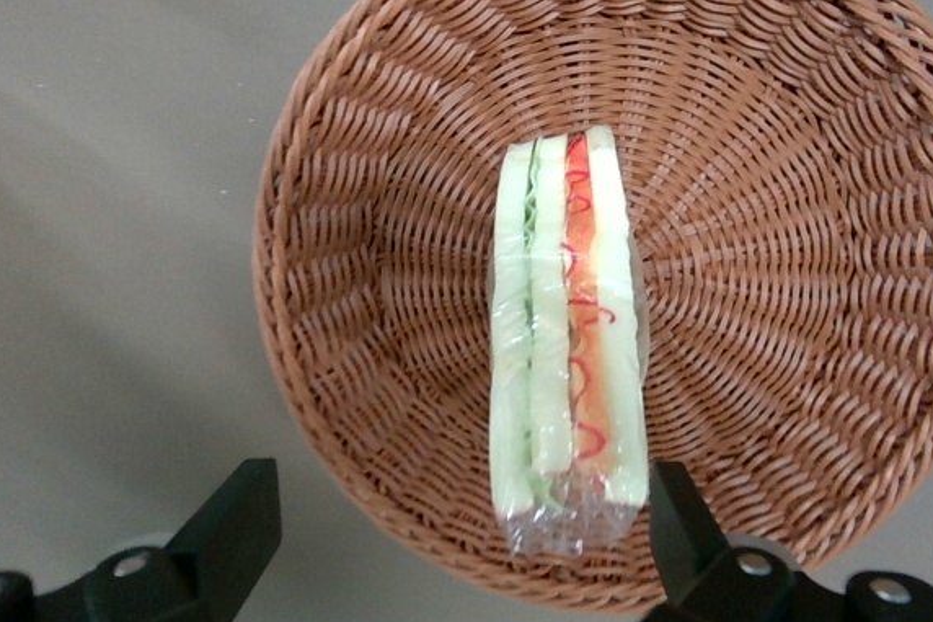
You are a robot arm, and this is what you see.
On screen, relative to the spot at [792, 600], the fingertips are higher.
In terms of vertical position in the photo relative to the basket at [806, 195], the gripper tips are further down.
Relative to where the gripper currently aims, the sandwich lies 3 centimetres right and 2 centimetres up.
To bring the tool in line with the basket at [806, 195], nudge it right.
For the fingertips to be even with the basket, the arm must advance 12 centimetres.
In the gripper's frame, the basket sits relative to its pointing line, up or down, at 6 centimetres up.
